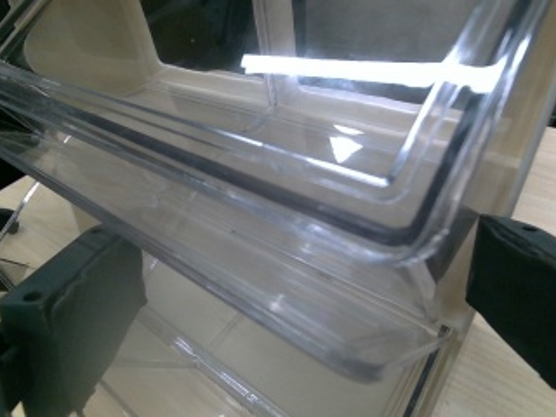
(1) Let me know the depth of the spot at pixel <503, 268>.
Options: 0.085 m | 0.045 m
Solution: 0.085 m
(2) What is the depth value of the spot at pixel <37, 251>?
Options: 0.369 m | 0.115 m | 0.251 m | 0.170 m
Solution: 0.369 m
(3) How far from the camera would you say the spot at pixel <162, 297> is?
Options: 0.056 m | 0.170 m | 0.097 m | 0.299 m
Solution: 0.299 m
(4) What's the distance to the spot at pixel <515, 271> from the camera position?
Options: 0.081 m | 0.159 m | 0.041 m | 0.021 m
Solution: 0.081 m
